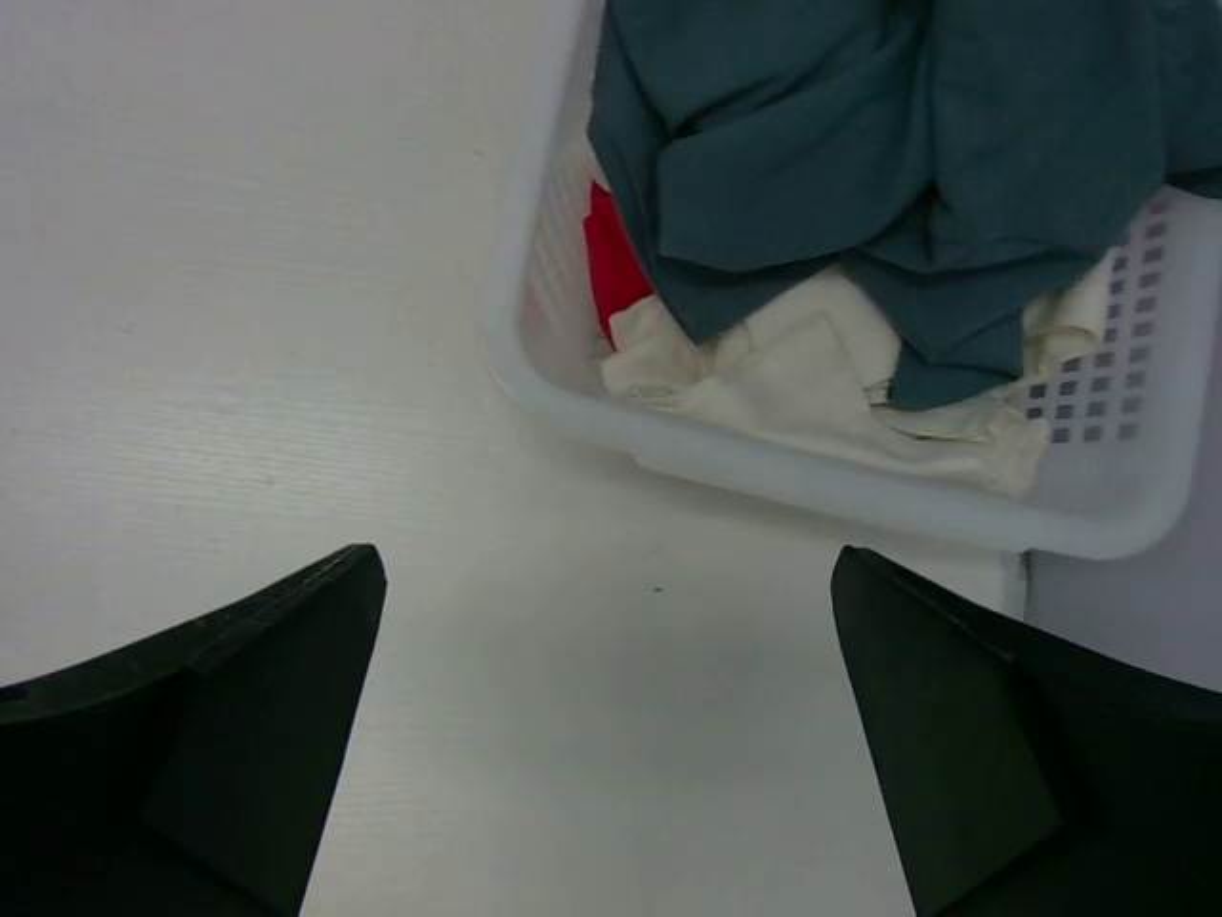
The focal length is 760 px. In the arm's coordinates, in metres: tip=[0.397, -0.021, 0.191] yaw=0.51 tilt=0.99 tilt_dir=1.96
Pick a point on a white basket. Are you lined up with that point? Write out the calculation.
White basket: pixel (802, 469)
Spot straight below the gripper: (535, 553)
Gap right in the picture ≈ 0.082 m
Gap up in the picture ≈ 0.028 m
Picture right, in the arm's axes = (cos(yaw), sin(yaw)) = (cos(0.51), sin(0.51)) = (0.873, 0.488)
Picture up, in the arm's axes = (-sin(yaw), cos(yaw)) = (-0.488, 0.873)
Move = gap right × picture right + gap up × picture up = 0.082 × (0.873, 0.488) + 0.028 × (-0.488, 0.873) = (0.058, 0.064) m
Target = tip + move = (0.397, -0.021) + (0.058, 0.064) = (0.455, 0.043) m
Distance to move = √(0.058² + 0.064²) = 0.086 m
Lined up (within 0.02 m)? 0.086 ≥ 0.02, so no
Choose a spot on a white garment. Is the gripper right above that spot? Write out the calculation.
White garment: pixel (802, 373)
Spot straight below the gripper: (535, 553)
Gap right in the picture ≈ 0.105 m
Gap up in the picture ≈ 0.072 m
Picture right, in the arm's axes = (cos(yaw), sin(yaw)) = (cos(0.51), sin(0.51)) = (0.873, 0.488)
Picture up, in the arm's axes = (-sin(yaw), cos(yaw)) = (-0.488, 0.873)
Move = gap right × picture right + gap up × picture up = 0.105 × (0.873, 0.488) + 0.072 × (-0.488, 0.873) = (0.057, 0.114) m
Target = tip + move = (0.397, -0.021) + (0.057, 0.114) = (0.454, 0.093) m
Distance to move = √(0.057² + 0.114²) = 0.127 m
Lined up (within 0.02 m)? 0.127 ≥ 0.02, so no
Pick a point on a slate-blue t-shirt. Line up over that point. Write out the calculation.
Slate-blue t-shirt: pixel (898, 134)
Spot straight below the gripper: (535, 553)
Gap right in the picture ≈ 0.122 m
Gap up in the picture ≈ 0.149 m
Picture right, in the arm's axes = (cos(yaw), sin(yaw)) = (cos(0.51), sin(0.51)) = (0.873, 0.488)
Picture up, in the arm's axes = (-sin(yaw), cos(yaw)) = (-0.488, 0.873)
Move = gap right × picture right + gap up × picture up = 0.122 × (0.873, 0.488) + 0.149 × (-0.488, 0.873) = (0.034, 0.190) m
Target = tip + move = (0.397, -0.021) + (0.034, 0.190) = (0.431, 0.169) m
Distance to move = √(0.034² + 0.190²) = 0.193 m
Lined up before the move (within 0.02 m)? 0.193 ≥ 0.02, so no
